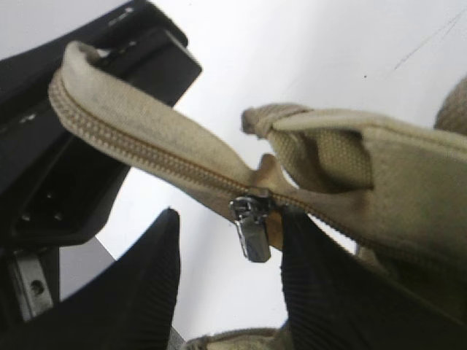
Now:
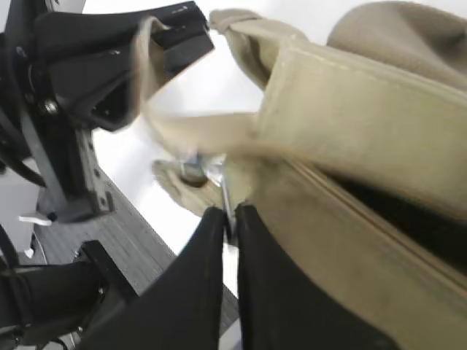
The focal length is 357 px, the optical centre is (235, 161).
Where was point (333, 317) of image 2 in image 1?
on the gripper
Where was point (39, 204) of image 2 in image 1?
hidden
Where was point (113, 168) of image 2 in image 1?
hidden
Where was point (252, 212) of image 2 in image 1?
on the gripper
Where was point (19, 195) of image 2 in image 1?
hidden
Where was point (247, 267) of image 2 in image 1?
on the gripper
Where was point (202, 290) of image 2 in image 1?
on the gripper
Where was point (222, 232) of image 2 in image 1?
on the gripper
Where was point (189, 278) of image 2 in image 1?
on the gripper
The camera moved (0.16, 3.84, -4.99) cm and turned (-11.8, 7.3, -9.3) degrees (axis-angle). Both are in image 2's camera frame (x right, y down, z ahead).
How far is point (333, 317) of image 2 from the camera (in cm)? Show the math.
Same point in image 1: it moves with the camera, so can't triangulate
Depth ≈ 6.3 cm
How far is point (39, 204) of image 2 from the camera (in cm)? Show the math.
Same point in image 1: hidden, so can't triangulate
Depth ≈ 222.5 cm
